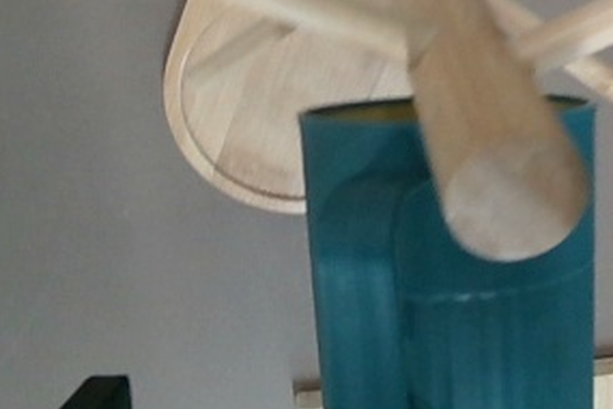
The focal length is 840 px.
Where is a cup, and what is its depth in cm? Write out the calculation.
Location: (454, 351)
Endpoints: (316, 313), (592, 293)
Span in the image = sqrt((592 - 316)^2 + (313 - 293)^2) = 277 px
Real span: about 6.2 cm
Depth = focal length * real span / span in the image = 840 * 6.2 / 277 = 18.8 cm
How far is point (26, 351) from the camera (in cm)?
48.8
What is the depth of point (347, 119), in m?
0.194
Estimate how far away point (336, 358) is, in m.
0.177
